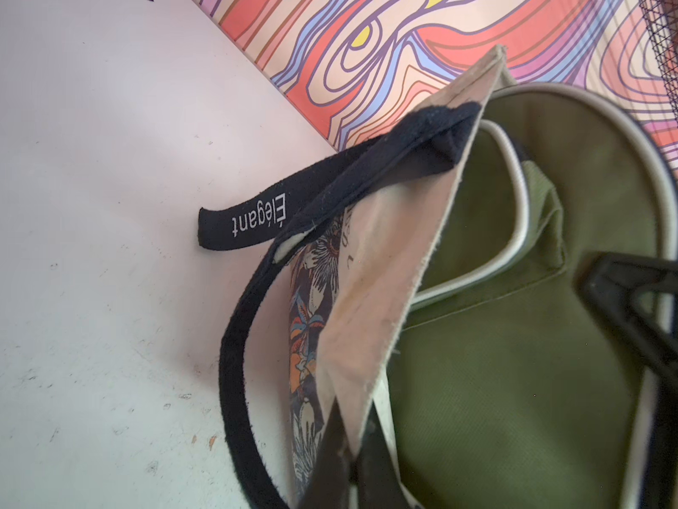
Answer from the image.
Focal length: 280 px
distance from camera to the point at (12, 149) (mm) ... 193
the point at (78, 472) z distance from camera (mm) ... 157
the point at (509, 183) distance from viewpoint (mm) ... 122
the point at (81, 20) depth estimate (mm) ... 265
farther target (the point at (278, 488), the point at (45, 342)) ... point at (278, 488)
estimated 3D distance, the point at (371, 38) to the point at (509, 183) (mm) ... 385
